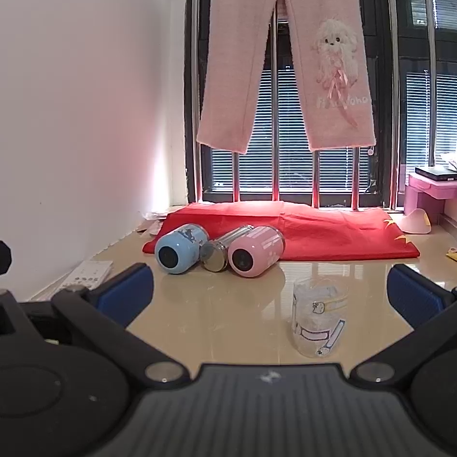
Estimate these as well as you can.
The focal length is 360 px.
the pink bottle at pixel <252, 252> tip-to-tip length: 0.122 meters
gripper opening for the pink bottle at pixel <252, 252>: 0.079 meters
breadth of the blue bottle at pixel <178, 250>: 0.078 meters
